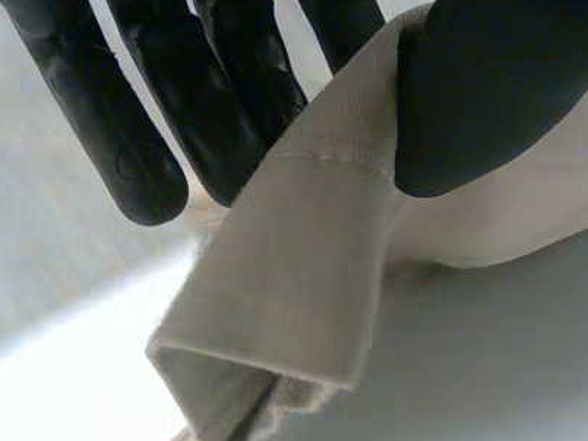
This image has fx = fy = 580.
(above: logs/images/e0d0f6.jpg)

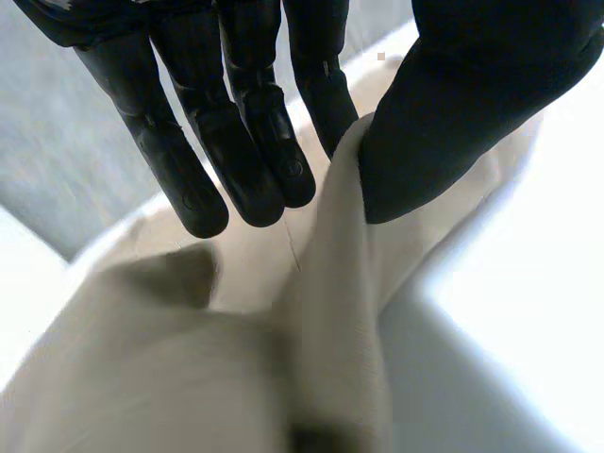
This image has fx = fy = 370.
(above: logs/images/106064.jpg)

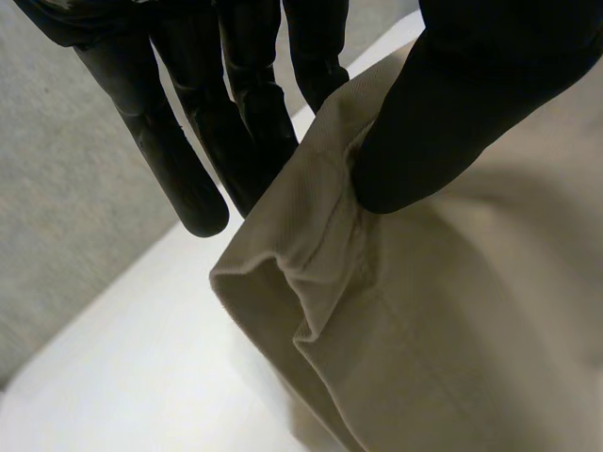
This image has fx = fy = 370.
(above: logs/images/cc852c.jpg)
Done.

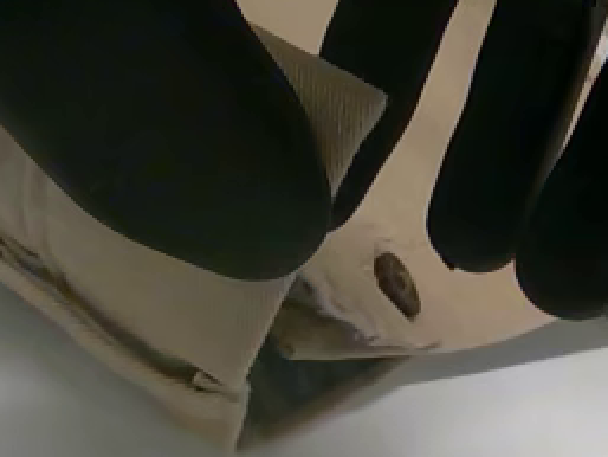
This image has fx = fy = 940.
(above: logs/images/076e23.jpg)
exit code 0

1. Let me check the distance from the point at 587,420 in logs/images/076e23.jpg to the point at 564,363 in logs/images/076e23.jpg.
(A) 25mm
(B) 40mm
(A) 25mm
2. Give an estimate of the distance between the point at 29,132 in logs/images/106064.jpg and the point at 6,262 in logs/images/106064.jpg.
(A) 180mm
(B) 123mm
(A) 180mm
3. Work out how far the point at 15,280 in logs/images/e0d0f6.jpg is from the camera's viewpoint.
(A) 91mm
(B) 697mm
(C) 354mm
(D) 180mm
(B) 697mm
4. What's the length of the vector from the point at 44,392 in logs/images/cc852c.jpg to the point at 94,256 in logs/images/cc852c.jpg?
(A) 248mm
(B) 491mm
(A) 248mm
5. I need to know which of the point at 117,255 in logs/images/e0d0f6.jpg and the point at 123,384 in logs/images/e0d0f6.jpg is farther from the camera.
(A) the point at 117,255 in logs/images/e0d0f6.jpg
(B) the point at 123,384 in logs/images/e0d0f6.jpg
(A) the point at 117,255 in logs/images/e0d0f6.jpg
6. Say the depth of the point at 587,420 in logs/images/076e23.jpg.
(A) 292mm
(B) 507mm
(A) 292mm
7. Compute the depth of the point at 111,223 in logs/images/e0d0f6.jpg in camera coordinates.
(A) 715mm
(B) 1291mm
(A) 715mm
